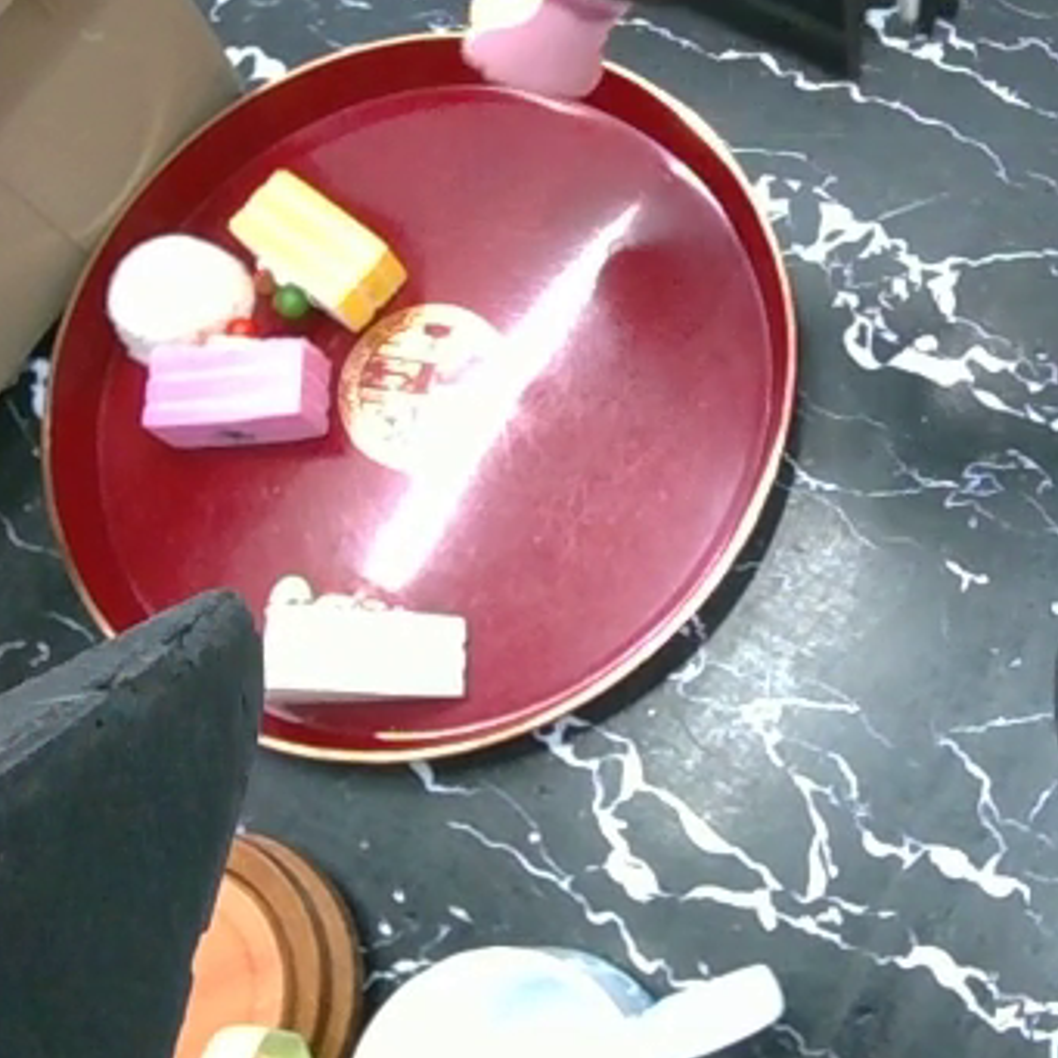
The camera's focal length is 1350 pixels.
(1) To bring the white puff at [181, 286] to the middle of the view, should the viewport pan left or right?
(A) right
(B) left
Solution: B
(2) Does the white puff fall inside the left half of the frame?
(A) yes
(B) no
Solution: A
